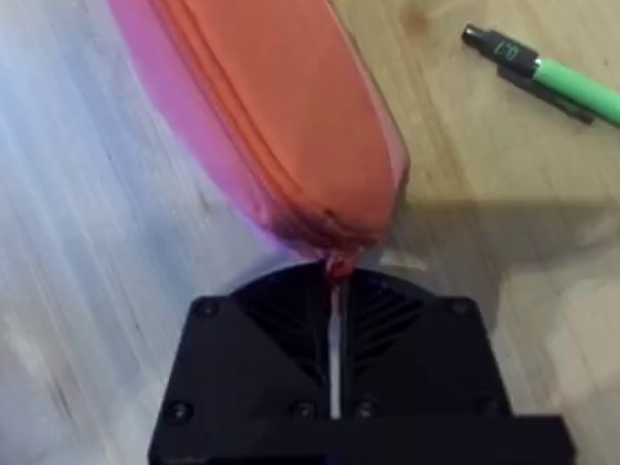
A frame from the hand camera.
Is the point at (619,325) less than 10 centimetres out from the lens? (yes/no)
no
Can you tell how far the point at (142,193) is from the camera?
26.2 centimetres
Of the two, the point at (18,346) and the point at (444,142), which one is farther back?
the point at (18,346)
Would the point at (88,437) be more than 10 centimetres from the camera in this shot? (yes/no)
yes
In this photo, does the point at (609,103) lie less than 40 centimetres from the point the shot was taken from? (yes/no)
yes
I want to know how far the point at (444,142) is from the point at (18,346).
25.5 centimetres
Can you tell how far the point at (531,372) is from the camera?
22.2 centimetres
